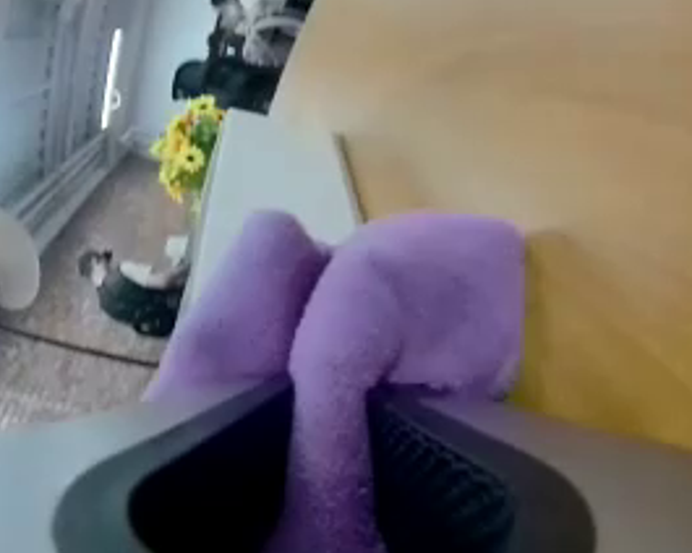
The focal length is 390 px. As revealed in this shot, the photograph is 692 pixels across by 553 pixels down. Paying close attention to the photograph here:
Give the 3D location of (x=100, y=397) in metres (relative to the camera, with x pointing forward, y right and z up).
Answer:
(2.491, -1.668, -0.909)

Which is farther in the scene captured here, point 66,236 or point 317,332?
point 66,236

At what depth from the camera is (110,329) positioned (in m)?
2.963

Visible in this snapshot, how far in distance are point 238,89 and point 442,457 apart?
7.251ft

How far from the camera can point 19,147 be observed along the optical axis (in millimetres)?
3063

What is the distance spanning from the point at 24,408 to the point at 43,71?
323.0cm

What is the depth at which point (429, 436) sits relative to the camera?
8.4 cm

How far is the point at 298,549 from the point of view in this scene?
0.104 metres

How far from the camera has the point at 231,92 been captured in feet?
6.312

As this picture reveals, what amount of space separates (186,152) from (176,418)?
0.507m

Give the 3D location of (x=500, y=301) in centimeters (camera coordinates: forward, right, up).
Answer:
(11.9, 4.7, -0.9)

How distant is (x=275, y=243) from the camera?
0.370 ft

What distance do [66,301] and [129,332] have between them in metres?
0.659

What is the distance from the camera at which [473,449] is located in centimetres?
7.6

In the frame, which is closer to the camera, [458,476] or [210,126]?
[458,476]

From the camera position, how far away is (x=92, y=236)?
146.71 inches

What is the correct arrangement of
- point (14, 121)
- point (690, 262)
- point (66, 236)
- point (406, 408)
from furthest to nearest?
point (66, 236)
point (14, 121)
point (406, 408)
point (690, 262)
